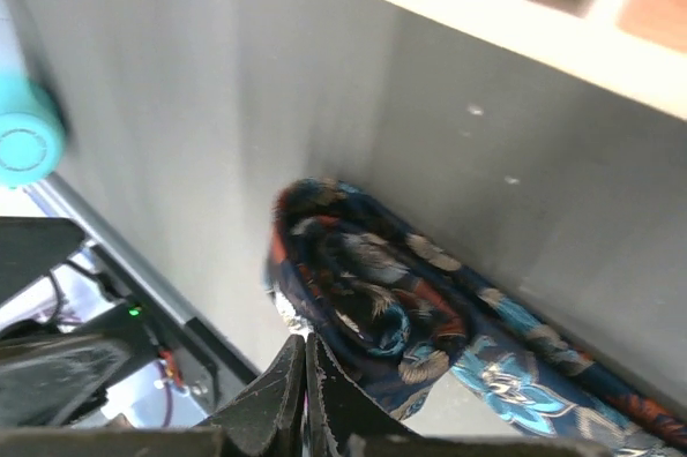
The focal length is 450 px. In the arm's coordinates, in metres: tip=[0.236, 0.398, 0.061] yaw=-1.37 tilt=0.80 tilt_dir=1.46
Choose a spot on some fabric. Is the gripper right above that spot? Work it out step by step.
Fabric: at (405, 316)
Going straight down, the gripper lands at: (392, 280)
Gap right in the image ≈ 0.023 m
Gap up in the image ≈ 0.015 m (measured parallel to the ground, though from here the point appears below the landing spot)
Image right, in the arm's axes = (cos(yaw), sin(yaw)) = (cos(-1.37), sin(-1.37)) = (0.199, -0.980)
Image up, in the arm's axes = (-sin(yaw), cos(yaw)) = (0.980, 0.199)
Move = gap right · image right + gap up · image up = 0.023 · (0.199, -0.980) + 0.015 · (0.980, 0.199) = (0.019, -0.020) m
New position = tip + move = (0.236, 0.398) + (0.019, -0.020) = (0.255, 0.378) m
Length of the move = √(0.019² + (-0.020)²) = 0.028 m
Lined up (within 0.02 m)? 0.028 ≥ 0.02, so no
